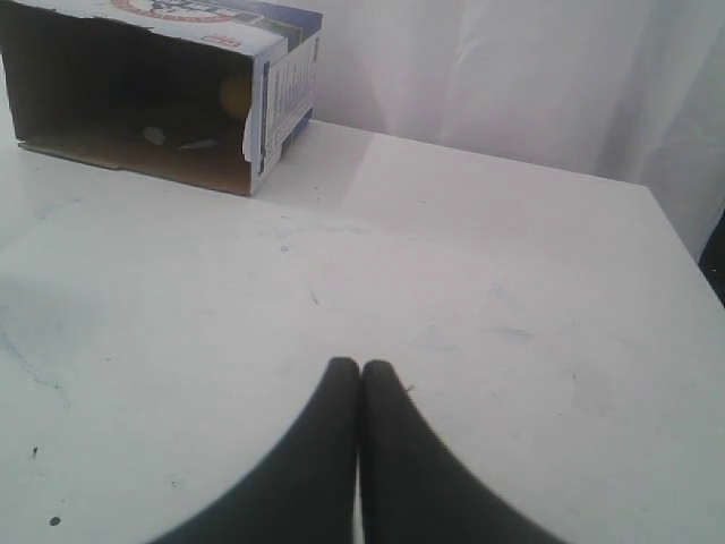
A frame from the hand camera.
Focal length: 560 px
### Tell me whether point [699, 100] is closer to the camera than point [570, 322]. Return a boolean.
false

### How far into the scene is point [517, 116], counting from the camera? Tell me briefly.
The camera sees point [517, 116] at a depth of 0.741m.

### Find the distance between point [463, 185] and the camera. Tell me briefly.
Along the camera's viewing axis, point [463, 185] is 0.616m out.

### In this picture, how far from the camera is point [179, 175]? Tell me briefly.
The range from the camera to point [179, 175] is 0.541m.

